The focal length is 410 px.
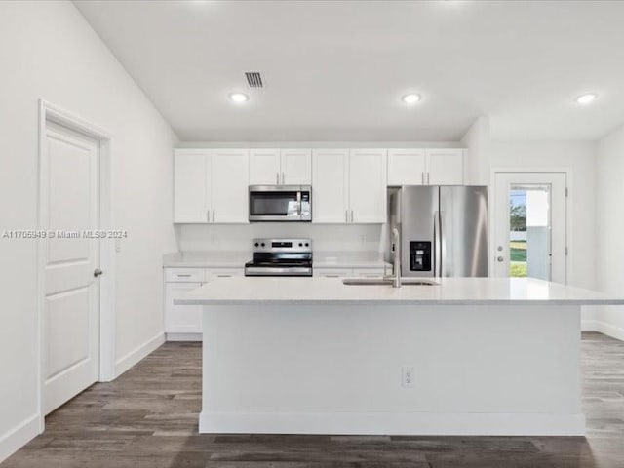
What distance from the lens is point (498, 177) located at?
5082mm

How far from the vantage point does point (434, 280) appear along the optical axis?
9.63ft

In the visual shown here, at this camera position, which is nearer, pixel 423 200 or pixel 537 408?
pixel 537 408

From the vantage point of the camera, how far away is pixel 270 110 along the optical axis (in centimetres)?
437

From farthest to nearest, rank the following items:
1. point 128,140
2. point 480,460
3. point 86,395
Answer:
point 128,140, point 86,395, point 480,460

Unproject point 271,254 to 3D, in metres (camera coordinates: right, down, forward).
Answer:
(-0.49, 0.25, 4.97)

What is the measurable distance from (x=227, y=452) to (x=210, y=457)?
0.10m

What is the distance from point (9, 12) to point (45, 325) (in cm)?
189

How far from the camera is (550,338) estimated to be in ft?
8.05

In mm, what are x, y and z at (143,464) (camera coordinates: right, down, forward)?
(-883, 1211, 2148)

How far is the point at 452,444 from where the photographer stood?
7.72ft

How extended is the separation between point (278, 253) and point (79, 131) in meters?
2.52

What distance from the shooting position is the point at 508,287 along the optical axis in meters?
2.59

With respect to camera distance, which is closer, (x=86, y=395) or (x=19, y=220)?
(x=19, y=220)

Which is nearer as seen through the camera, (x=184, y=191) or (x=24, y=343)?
(x=24, y=343)

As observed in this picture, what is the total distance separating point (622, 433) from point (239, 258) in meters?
3.90

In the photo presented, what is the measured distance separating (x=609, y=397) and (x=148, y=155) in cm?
450

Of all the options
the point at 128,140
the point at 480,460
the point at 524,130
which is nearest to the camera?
the point at 480,460

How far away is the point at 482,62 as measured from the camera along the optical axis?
3.51 meters

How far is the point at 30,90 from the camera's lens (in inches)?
97.4

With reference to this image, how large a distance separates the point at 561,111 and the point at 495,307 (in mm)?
2951

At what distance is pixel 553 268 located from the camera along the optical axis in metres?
5.07

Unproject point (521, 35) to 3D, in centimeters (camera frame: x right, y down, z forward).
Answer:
(161, -153, 316)
